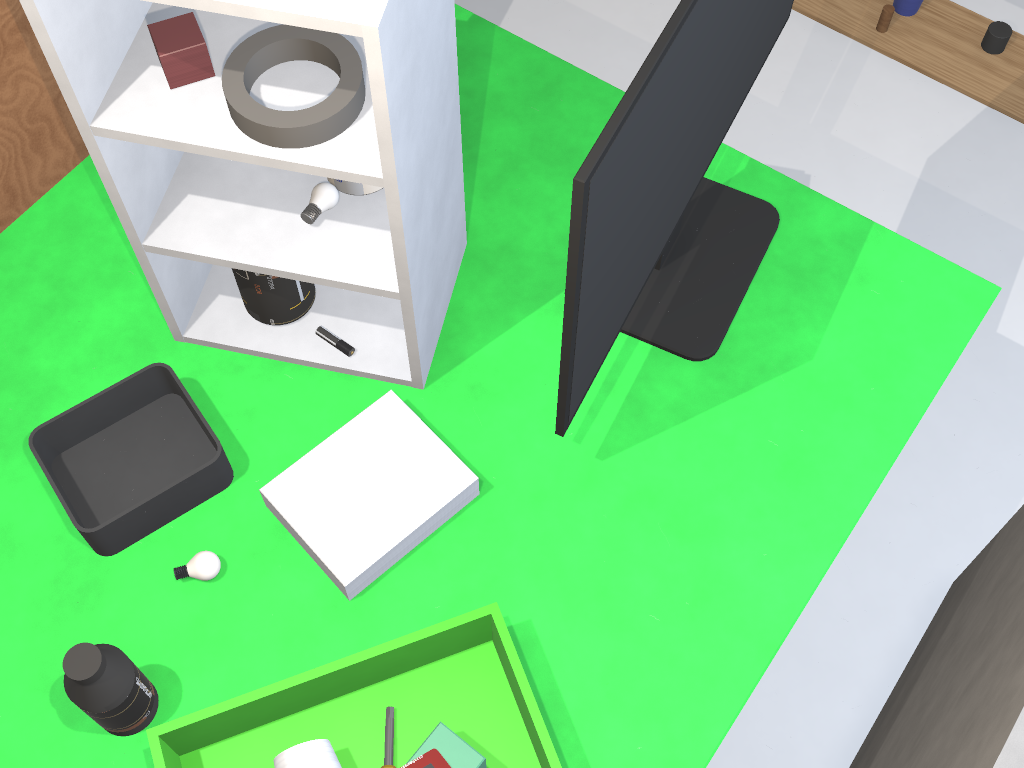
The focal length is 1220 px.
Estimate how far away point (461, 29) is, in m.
1.461
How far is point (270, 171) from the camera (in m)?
1.140
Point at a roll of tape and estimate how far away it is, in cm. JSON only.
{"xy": [302, 121], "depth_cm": 93.3}
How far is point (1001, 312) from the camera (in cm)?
203.9
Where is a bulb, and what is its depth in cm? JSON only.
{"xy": [320, 201], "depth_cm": 109.7}
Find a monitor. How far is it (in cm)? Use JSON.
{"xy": [655, 193], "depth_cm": 102.0}
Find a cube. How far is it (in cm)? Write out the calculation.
Position in the image: (181, 50)
Edge pixels: (170, 18), (193, 82)
Size in the image = √((193 - 170)² + (82 - 18)²) = 68 px
Physical size ≈ 5.1 cm
Distance = focal length × physical size / size in the image = 1220 × 5.1 / 68 = 91.5 cm
